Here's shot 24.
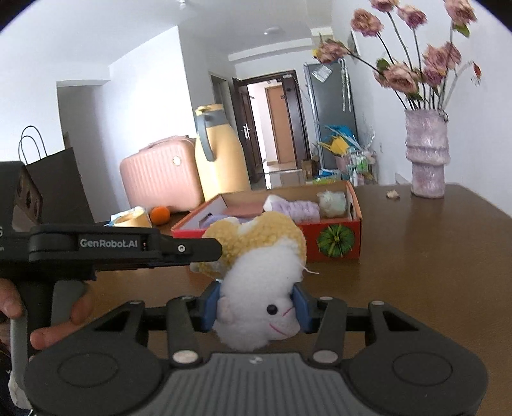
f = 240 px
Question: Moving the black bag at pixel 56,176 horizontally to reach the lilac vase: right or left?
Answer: right

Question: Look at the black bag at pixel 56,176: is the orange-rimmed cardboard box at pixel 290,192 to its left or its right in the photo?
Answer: right

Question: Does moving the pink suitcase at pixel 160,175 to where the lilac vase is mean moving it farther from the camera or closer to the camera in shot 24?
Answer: closer

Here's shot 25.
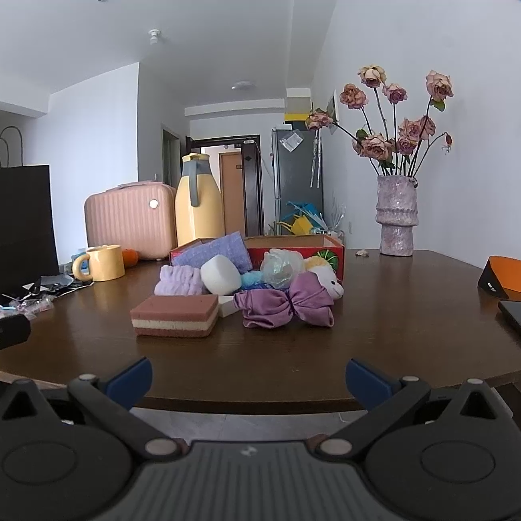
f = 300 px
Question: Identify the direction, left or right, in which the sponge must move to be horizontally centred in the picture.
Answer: right

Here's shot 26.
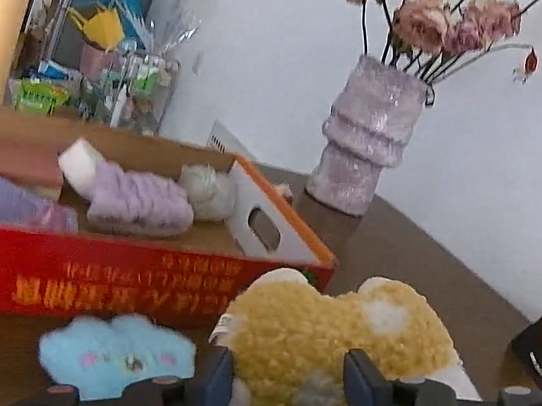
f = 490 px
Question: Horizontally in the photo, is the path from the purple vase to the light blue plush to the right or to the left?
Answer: left

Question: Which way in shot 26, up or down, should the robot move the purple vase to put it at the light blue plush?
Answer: down

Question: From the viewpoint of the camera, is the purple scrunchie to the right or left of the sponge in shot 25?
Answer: right

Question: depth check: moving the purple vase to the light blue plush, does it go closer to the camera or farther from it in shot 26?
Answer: closer

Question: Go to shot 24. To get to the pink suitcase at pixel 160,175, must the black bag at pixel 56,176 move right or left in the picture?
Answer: right

